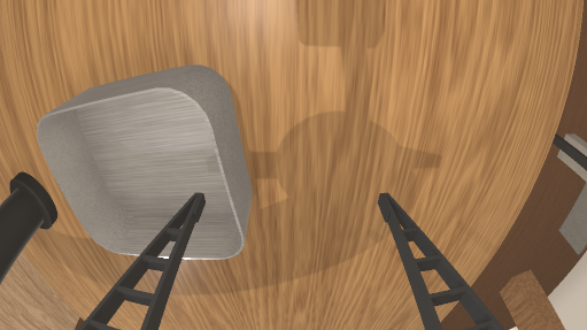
Q1. What direction, left or right, puts the gripper in line with the bin at pixel (152, 160)? Reply in plain English.
A1. Left!

Q2. Does the end effector need a leftward or rightward shift to align with point (358, 317)? Reply in plain English.
A2. Looks like right.

Q3. If we only count the gripper's forward direction, how far is the bin at pixel (152, 160) from the fingertips? Reply in plain English.
A3. Estimated 3.2 inches.

Q4. Ignoring left-right and up-down, how far ahead of the fingers along the gripper's axis is point (358, 317)? Reply in plain English.
A4. 3.8 inches along the approach axis.

